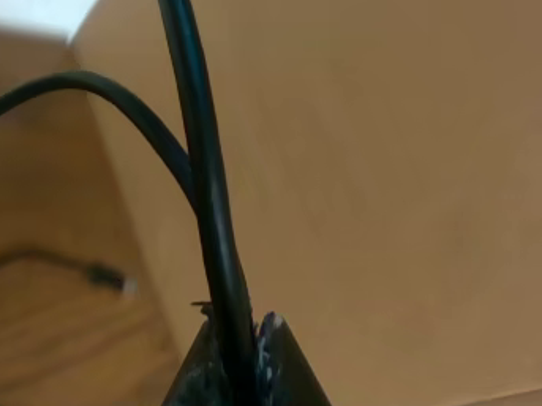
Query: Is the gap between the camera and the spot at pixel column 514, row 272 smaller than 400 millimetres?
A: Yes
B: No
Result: A
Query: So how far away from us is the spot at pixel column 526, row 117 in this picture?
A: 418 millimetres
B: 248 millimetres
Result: B
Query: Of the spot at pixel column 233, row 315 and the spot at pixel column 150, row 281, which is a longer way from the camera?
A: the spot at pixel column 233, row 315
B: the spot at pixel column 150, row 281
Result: B
